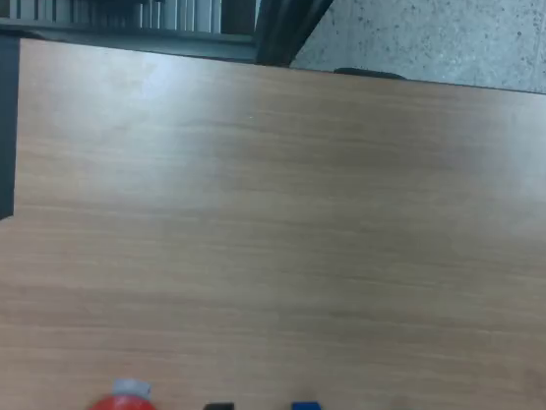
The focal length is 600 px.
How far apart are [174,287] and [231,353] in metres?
0.08

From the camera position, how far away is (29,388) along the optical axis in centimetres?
54.0

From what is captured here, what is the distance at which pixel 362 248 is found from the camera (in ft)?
1.80

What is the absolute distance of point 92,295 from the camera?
0.54 m

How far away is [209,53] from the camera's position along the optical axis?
40.98 inches

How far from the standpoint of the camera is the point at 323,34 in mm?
1203

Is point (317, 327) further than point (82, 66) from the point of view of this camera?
Yes

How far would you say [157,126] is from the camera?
1.723 ft

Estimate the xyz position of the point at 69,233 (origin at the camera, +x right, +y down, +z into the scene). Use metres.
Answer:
(-0.177, 0.025, 0.529)

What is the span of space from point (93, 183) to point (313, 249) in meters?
0.20

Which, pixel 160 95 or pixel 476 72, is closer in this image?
pixel 160 95

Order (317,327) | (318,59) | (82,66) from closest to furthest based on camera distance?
(82,66) < (317,327) < (318,59)

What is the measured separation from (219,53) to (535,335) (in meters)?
0.70

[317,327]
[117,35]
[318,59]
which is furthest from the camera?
[318,59]

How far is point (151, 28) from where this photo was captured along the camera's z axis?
104.0cm

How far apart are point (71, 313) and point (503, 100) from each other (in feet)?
1.41

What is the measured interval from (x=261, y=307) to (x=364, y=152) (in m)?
0.17

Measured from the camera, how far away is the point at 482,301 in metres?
0.56

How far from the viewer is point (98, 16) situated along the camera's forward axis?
3.390 feet

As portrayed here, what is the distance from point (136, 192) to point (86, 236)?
0.06 meters

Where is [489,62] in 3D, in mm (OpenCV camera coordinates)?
(440, -290, 1231)

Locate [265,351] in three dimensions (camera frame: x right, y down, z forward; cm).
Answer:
(-0.7, 13.5, 55.1)
